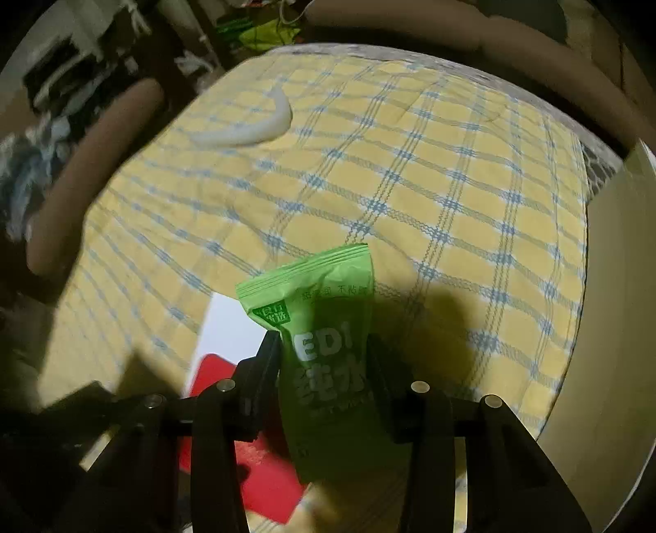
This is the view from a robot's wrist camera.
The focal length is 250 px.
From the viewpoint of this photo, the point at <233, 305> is 149 millimetres away.
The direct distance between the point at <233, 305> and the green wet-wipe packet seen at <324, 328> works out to 69 millimetres.
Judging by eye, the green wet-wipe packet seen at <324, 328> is 109 millimetres from the camera.
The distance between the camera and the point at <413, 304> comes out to 120 millimetres.
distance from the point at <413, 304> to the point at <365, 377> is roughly 43 millimetres
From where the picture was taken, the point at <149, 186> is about 214 millimetres away.
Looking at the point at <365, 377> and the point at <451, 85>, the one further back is the point at <451, 85>.
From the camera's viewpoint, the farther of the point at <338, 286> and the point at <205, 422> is the point at <338, 286>.
